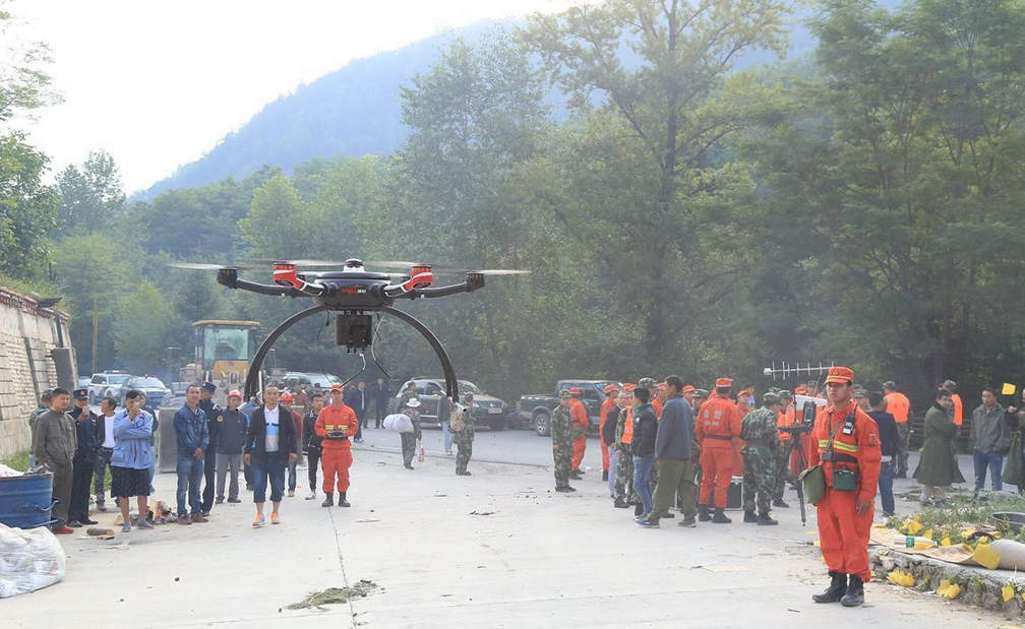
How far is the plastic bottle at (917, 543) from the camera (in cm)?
990.6
